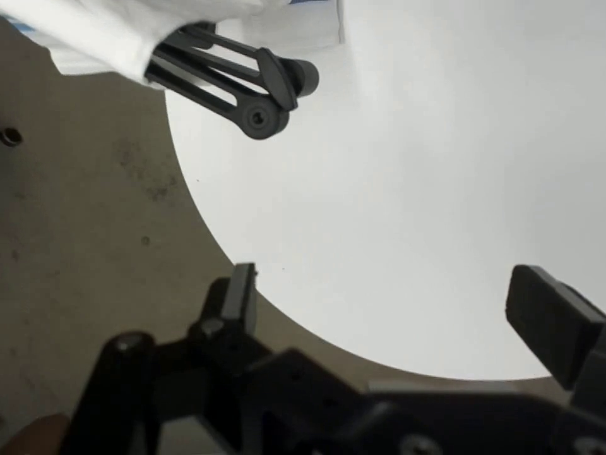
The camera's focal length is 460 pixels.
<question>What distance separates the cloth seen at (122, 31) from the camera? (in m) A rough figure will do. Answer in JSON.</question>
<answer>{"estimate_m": 0.27}</answer>
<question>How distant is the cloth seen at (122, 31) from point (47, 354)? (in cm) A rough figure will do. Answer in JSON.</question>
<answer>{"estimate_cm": 211}</answer>
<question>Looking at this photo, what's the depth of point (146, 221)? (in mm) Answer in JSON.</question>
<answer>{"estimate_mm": 1661}</answer>
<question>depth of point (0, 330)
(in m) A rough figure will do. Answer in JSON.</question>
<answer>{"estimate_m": 2.02}</answer>
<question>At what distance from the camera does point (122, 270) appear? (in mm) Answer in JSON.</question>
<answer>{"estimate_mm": 1755}</answer>
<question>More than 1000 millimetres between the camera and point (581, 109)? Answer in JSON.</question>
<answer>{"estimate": false}</answer>
